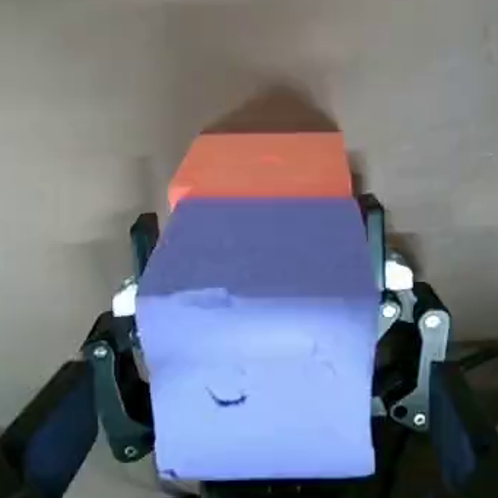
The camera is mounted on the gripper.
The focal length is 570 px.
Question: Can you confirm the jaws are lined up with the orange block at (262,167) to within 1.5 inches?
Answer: No.

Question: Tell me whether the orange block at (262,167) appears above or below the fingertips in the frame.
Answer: Above.

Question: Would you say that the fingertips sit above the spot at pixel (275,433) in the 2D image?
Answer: Yes.

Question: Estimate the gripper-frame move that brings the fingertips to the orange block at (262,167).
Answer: Left 0.2 inches, up 1.9 inches and forward 2.1 inches.

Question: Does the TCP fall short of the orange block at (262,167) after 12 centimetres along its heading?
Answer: No.

